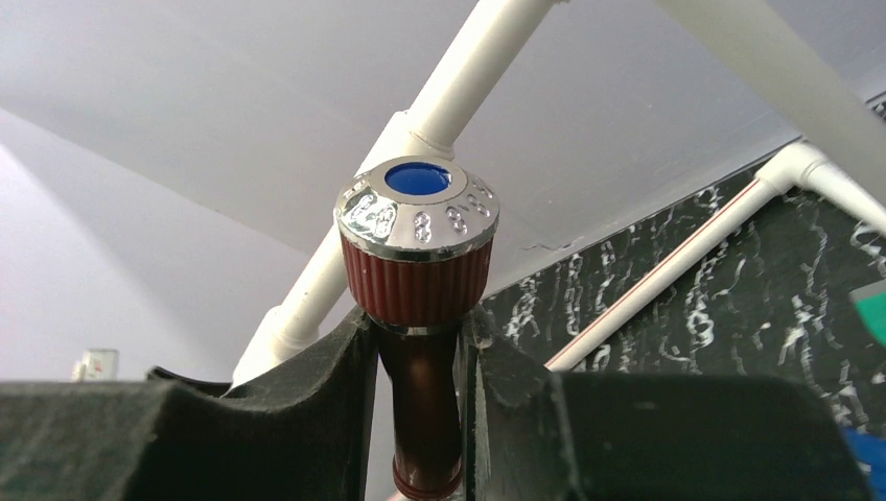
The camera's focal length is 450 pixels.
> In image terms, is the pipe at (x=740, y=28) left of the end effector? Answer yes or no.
no
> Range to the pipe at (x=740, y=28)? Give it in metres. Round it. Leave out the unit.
0.16
